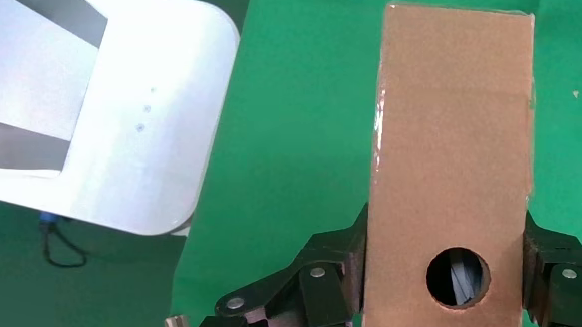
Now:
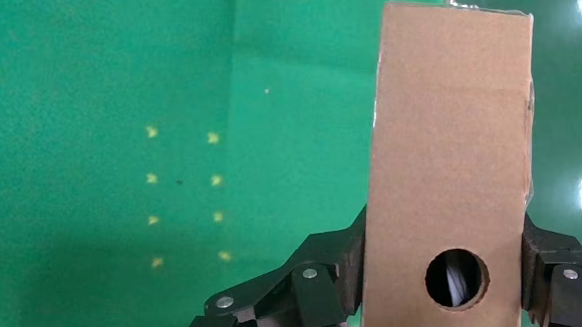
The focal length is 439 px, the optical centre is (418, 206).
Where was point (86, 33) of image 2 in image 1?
[343, 20]
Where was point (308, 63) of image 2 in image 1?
out of view
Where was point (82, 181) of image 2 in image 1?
[308, 212]
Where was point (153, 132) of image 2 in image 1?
hidden
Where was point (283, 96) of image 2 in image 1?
out of view
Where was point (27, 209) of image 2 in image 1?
[246, 239]
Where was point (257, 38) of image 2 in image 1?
[561, 28]
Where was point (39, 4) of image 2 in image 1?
out of view
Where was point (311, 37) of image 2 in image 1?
out of view
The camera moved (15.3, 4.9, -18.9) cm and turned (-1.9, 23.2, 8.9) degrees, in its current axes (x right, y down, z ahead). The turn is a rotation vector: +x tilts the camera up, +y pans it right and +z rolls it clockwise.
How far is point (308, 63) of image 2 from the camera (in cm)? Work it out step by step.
In image 1: out of view, so can't triangulate
Estimated depth ≈ 59.1 cm
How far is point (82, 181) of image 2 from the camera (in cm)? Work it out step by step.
In image 1: (308, 212)
Lens distortion: small
With the camera's turn undone = (308, 212) rotated by (1.9, -23.2, -8.9) degrees = (87, 234)
Disparity in y = 234 - 181 = 53 px
Pixels from centre = 234 - 206 = 28 px
Depth = (focal length · move down - pixels from centre · move ahead) / disparity = (439 · 4.9 - 28 · (-18.9)) / 53 = (2151.1 - (-529.2)) / 53 = 2680.3 / 53 = 50.6 cm
